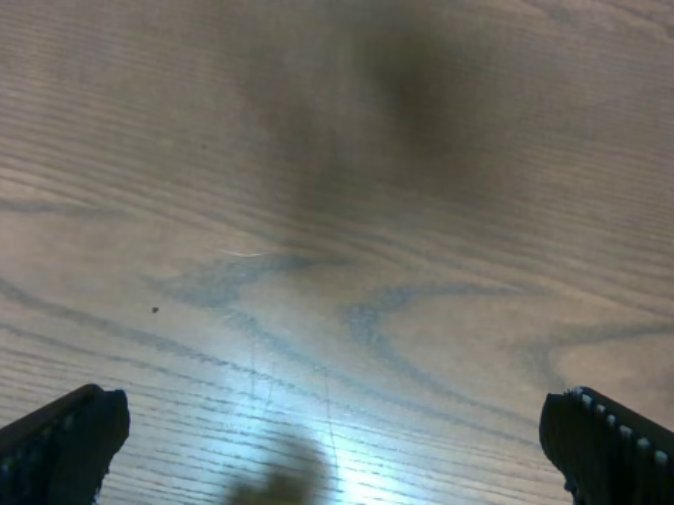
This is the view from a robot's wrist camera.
dist the spot at pixel <277, 300> to the spot at pixel <596, 70>, in cm? Reply in plain English. Answer: As the crow flies, the spot at pixel <277, 300> to the spot at pixel <596, 70> is 25.3 cm.
What depth does the camera see the spot at pixel <304, 246> at, in cm? Reply in plain English. Answer: The spot at pixel <304, 246> sits 28.1 cm from the camera.
Of the spot at pixel <624, 465> and the spot at pixel <277, 300>, which has the smaller depth? Reply in plain English. Answer: Between the spot at pixel <624, 465> and the spot at pixel <277, 300>, the one more in the foreground is the spot at pixel <624, 465>.
From this vantage point, how far off is the spot at pixel <447, 394>, in cm? Reply in plain English. Answer: The range from the camera to the spot at pixel <447, 394> is 27.6 cm.
Not the pixel distance, the real one: how far is the spot at pixel <396, 396> from the spot at pixel <37, 369>, in cm? Reply in plain English. Answer: From the spot at pixel <396, 396> to the spot at pixel <37, 369> it is 21.6 cm.
